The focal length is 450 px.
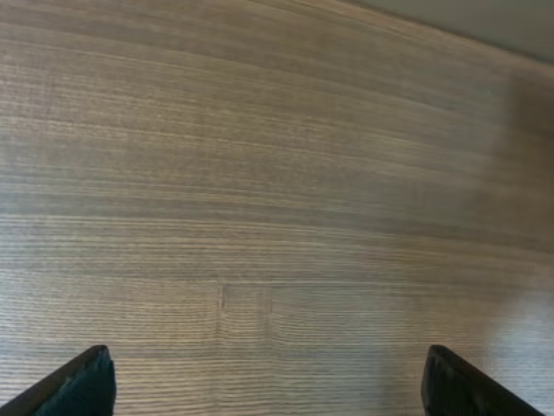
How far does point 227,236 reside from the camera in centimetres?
32.7

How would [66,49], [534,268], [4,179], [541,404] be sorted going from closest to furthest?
[4,179] < [66,49] < [541,404] < [534,268]

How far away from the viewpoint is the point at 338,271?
1.150ft

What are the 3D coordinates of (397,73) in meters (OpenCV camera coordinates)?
(0.117, -0.131, 0.432)

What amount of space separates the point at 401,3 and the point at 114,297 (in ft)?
1.244

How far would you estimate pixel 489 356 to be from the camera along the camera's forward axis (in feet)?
1.239

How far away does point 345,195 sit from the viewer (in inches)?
14.66

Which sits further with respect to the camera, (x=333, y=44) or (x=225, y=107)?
(x=333, y=44)

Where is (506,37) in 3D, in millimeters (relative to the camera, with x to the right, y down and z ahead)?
(252, -187, 487)

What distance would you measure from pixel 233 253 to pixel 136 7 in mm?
212

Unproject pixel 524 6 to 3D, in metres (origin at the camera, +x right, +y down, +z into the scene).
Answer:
(0.245, -0.200, 0.438)

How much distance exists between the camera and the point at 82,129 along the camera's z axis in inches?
12.29

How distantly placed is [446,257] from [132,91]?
0.970 feet

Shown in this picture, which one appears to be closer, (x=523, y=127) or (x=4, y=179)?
(x=4, y=179)

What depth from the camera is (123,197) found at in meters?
0.309

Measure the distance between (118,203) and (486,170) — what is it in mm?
344

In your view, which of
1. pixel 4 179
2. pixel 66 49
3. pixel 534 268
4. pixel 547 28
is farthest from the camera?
pixel 547 28

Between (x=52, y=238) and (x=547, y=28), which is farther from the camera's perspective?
(x=547, y=28)

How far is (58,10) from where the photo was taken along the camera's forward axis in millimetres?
330

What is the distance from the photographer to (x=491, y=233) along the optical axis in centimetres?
41.8

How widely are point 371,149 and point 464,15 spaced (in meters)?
0.191

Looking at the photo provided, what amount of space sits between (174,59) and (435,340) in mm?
310

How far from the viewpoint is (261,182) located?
0.349 meters
